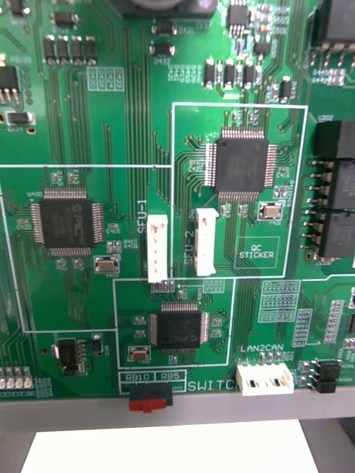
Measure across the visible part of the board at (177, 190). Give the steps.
Actual size ≈ 8.0 cm
Edge pixels: (177, 14), (177, 393)
Size in pixels = 393 - 14 = 379 px
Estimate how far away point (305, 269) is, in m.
0.06
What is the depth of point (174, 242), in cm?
6.0
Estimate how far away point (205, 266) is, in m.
0.06
